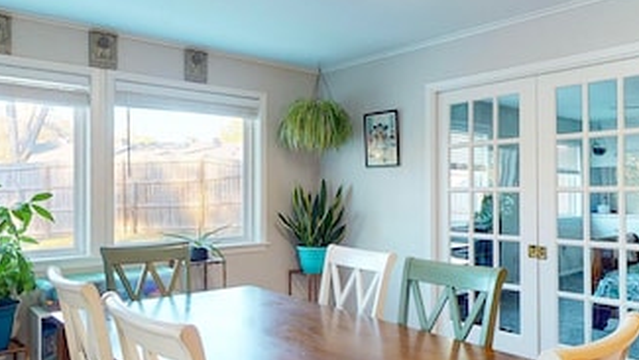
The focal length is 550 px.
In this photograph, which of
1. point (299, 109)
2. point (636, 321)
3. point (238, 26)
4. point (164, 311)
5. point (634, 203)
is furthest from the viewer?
point (299, 109)

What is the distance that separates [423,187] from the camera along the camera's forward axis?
3.82 metres

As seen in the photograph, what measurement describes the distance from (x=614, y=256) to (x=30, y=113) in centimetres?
346

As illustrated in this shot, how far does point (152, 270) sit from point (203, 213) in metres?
1.49

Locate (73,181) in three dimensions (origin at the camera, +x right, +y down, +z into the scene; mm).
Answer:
(-1563, 14, 3503)

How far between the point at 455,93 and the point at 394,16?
2.46ft

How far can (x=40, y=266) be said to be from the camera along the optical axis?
3300mm

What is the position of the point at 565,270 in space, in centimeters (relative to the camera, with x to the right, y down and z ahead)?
(142, 52, 316)

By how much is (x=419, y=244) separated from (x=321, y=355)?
2217mm

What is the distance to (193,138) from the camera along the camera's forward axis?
408 cm

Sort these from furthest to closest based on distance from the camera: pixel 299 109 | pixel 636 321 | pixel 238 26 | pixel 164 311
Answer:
pixel 299 109 > pixel 238 26 > pixel 164 311 > pixel 636 321

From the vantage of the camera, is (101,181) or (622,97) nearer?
(622,97)

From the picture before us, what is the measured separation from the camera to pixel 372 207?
4.20 m

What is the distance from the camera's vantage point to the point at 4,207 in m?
3.11

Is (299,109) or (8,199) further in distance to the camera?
(299,109)

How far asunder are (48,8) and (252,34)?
1.20 metres

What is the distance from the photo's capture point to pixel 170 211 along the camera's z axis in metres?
3.96

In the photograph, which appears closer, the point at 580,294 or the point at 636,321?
the point at 636,321

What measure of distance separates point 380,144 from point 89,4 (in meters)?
2.14

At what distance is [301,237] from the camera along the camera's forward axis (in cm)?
439

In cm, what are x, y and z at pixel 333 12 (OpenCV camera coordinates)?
(8, -96, 319)

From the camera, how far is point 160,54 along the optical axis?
3785mm

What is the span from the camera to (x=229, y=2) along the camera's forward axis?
9.88 feet
